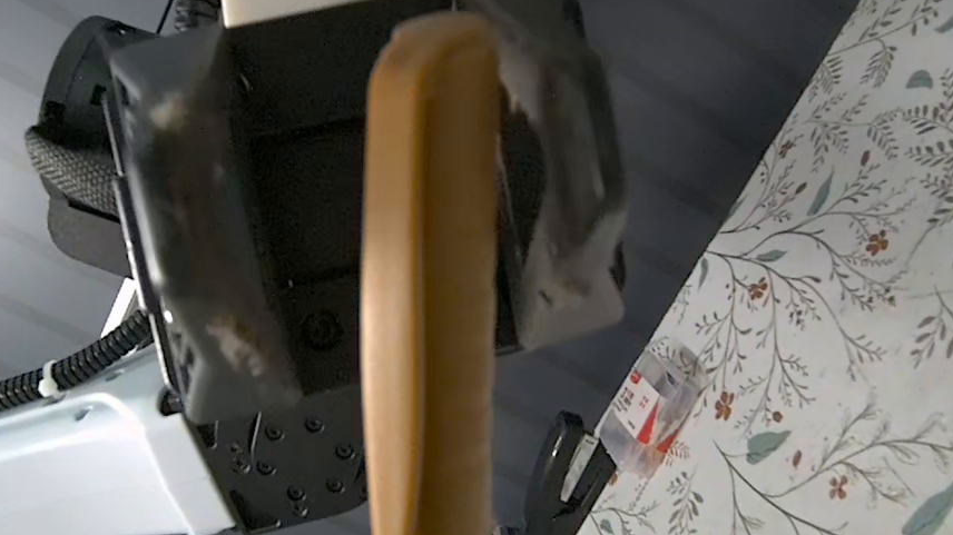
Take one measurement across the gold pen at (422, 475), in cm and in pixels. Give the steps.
Real size ~ 1.2 cm
Edge pixels: (369, 475), (489, 476)
Apparent size = sqrt((489 - 369)**2 + (476 - 475)**2) = 120 px
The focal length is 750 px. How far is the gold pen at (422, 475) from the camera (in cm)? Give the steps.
Distance = focal length * real size / apparent size = 750 * 1.2 / 120 = 7.5 cm
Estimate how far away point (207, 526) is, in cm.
24.7
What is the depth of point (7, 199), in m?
0.598
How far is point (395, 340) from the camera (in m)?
0.072
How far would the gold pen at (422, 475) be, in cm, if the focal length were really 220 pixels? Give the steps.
Distance = focal length * real size / apparent size = 220 * 1.2 / 120 = 2.2 cm
